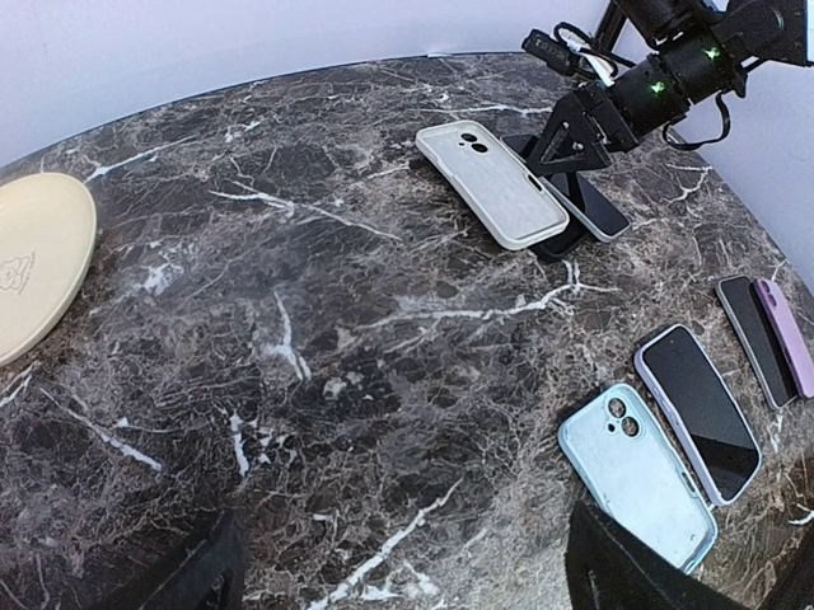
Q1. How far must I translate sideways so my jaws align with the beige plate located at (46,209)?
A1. Left 0.320 m.

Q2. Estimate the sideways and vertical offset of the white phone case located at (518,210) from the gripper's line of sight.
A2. Right 0.097 m, up 0.019 m.

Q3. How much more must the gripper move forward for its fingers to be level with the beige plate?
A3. 0.245 m.

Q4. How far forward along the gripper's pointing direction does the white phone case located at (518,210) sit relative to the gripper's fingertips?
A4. 0.291 m.

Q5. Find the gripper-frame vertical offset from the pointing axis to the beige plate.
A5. Up 0.046 m.

